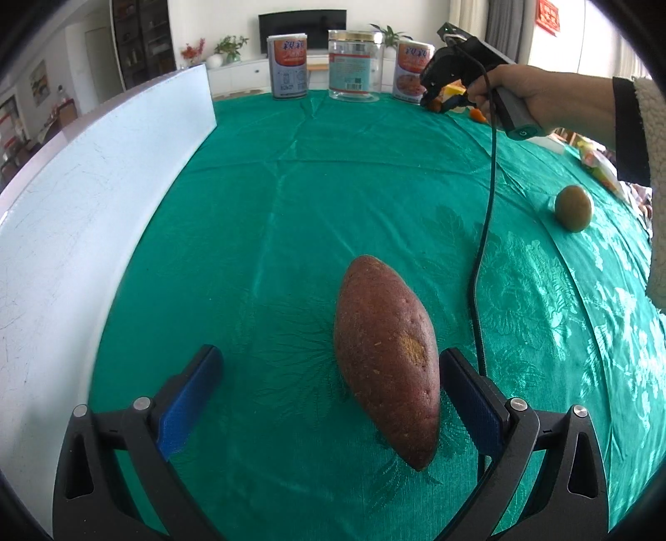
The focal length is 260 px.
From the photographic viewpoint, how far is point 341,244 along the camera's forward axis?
154 mm

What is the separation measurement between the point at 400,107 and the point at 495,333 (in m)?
0.368

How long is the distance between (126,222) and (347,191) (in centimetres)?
16.9

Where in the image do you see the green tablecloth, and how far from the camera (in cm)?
(291, 200), 18.0 cm

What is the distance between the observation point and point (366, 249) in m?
0.152

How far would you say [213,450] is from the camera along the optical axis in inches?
3.33

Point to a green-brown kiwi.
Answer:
[575, 208]

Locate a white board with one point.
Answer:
(83, 217)

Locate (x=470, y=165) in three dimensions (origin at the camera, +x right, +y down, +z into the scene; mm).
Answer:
(150, -117, 227)

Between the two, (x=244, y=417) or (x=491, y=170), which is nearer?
(x=244, y=417)

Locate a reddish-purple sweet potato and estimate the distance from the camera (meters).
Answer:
(387, 358), 0.078 meters

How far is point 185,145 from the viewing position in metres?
0.218

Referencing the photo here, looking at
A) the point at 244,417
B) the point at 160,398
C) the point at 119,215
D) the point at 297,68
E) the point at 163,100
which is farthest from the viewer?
the point at 297,68

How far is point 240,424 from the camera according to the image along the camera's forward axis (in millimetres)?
93

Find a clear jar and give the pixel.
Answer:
(354, 67)

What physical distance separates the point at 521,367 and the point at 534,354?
0.048 feet

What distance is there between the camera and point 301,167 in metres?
0.208

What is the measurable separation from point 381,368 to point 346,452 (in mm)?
46

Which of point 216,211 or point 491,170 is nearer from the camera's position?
point 216,211

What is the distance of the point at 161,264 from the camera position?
0.145 m

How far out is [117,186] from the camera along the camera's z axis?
0.410 ft

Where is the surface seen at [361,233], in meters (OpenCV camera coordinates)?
(0.020, -0.027, 0.160)
